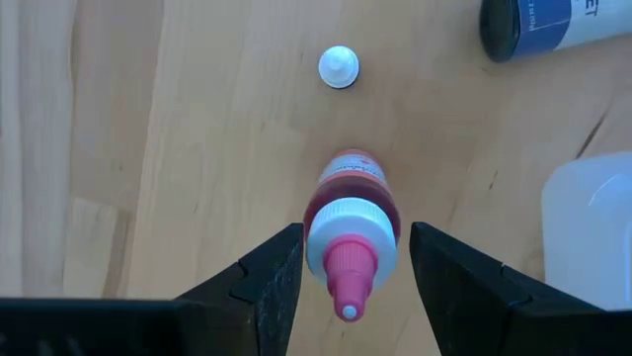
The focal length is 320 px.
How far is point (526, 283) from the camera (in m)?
0.064
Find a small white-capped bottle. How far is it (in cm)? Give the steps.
Position in the image: (337, 67)
Edges: (339, 45), (339, 88)
Size in the image = 88 - 45 = 43 px
Actual size ≈ 1.8 cm
Depth = focal length · actual size / size in the image = 320 · 1.8 / 43 = 13.4 cm
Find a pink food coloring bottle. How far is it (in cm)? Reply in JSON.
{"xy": [348, 214], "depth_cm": 9.7}
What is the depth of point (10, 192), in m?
0.209
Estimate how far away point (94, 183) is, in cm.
20.2
